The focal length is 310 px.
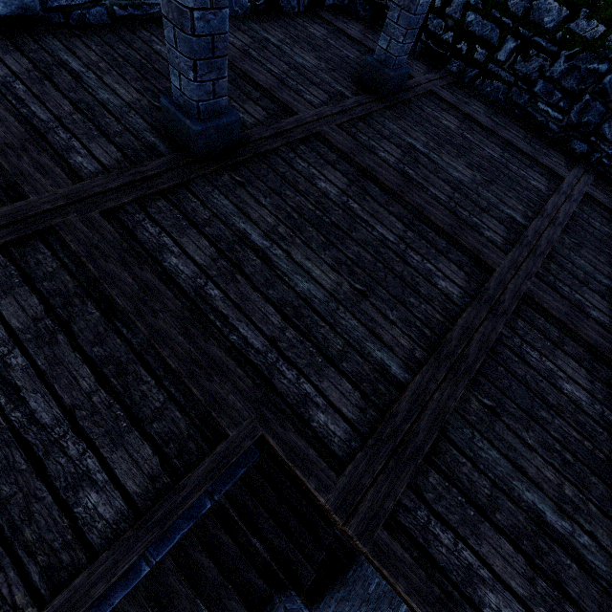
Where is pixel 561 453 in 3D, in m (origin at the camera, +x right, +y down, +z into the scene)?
(1.95, 1.13, 2.33)

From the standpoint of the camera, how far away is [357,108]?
14.3 feet

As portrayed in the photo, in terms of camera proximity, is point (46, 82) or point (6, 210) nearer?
point (6, 210)

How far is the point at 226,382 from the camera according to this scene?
199 centimetres

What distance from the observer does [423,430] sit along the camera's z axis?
2.13 m

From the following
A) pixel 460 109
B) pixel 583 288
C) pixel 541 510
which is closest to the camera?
pixel 541 510

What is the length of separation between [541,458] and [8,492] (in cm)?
332

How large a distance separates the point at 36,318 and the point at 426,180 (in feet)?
13.5

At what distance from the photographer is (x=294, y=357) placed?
2.23m

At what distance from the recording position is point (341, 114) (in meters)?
4.16

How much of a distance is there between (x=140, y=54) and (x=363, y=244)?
3.75m

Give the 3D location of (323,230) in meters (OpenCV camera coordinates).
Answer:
(0.17, -0.73, 2.97)

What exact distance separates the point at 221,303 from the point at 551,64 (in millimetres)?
6797

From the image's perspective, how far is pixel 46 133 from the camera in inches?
109

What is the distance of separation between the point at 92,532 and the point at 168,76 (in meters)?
4.49

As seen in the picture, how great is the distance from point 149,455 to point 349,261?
2118mm

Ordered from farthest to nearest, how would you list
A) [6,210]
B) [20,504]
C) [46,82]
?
[46,82] → [6,210] → [20,504]

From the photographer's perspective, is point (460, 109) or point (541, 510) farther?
point (460, 109)

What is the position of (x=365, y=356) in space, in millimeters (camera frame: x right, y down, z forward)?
(464, 390, 2375)

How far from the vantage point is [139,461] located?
1.70m

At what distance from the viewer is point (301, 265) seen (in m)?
2.70

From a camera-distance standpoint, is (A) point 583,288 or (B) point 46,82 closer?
(B) point 46,82

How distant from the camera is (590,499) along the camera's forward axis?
2.21 metres
